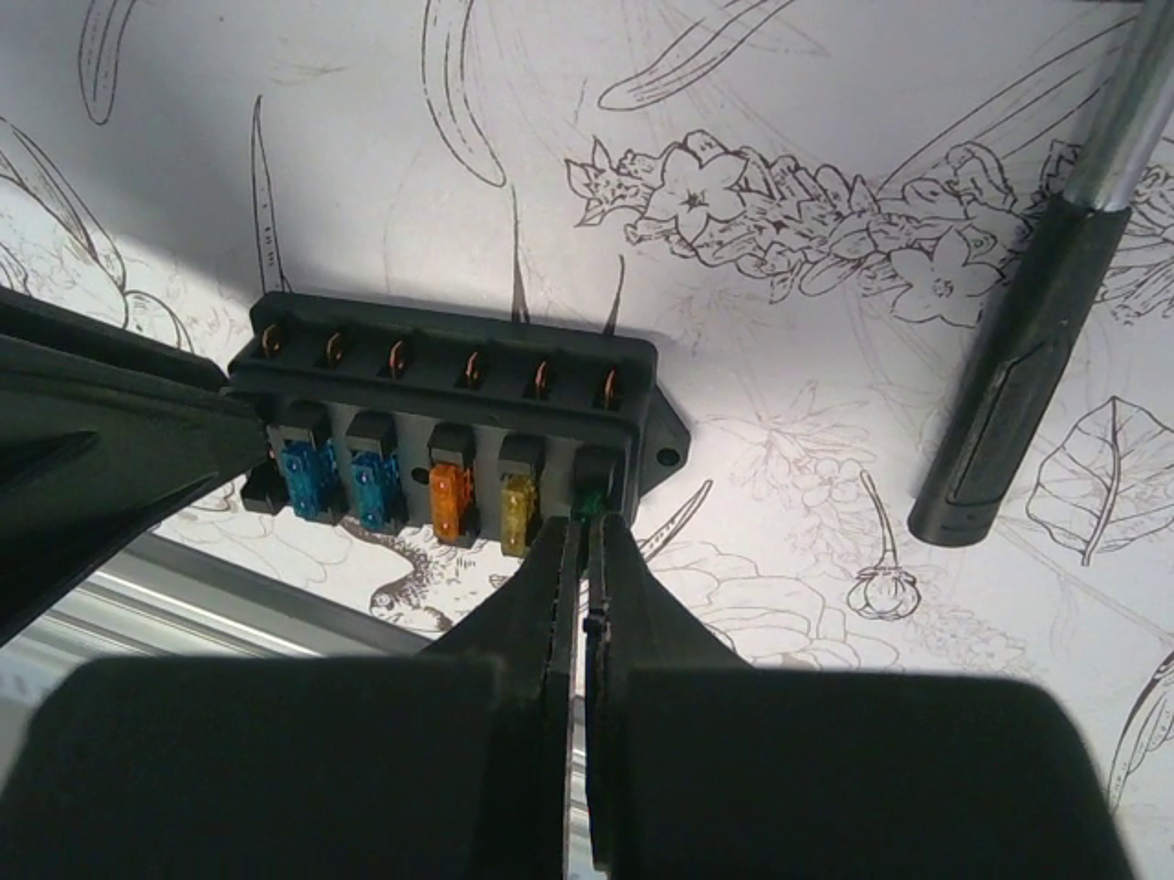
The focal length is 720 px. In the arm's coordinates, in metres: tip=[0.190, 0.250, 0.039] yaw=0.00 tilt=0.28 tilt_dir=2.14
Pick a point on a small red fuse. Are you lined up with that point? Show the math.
Small red fuse: pixel (450, 481)
Spot straight below the gripper: (594, 426)
Error right in the image ~ -0.024 m
Error up in the image ~ 0.009 m, ignoring height (the point only appears below the landing spot because of the viewpoint)
Image right, in the arm's axes = (cos(yaw), sin(yaw)) = (cos(0.00), sin(0.00)) = (1.000, 0.000)
Image up, in the arm's axes = (-sin(yaw), cos(yaw)) = (0.000, 1.000)
Move = error right * image right + error up * image up = -0.024 * (1.000, 0.000) + 0.009 * (0.000, 1.000) = (-0.024, 0.009) m
New position = tip + move = (0.190, 0.250) + (-0.024, 0.009) = (0.166, 0.259) m
Length of the move = sqrt((-0.024)**2 + 0.009**2) = 0.026 m
Lined up (within 0.02 m)? 0.026 >= 0.02, so no
